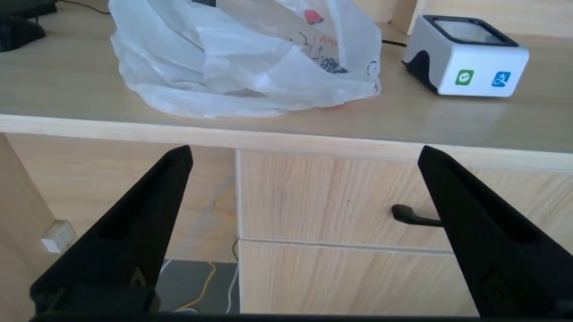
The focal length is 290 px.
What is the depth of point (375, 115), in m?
0.29
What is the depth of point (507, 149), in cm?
25.3
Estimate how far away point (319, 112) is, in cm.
28.6
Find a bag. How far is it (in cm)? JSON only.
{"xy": [243, 58], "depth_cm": 17.4}
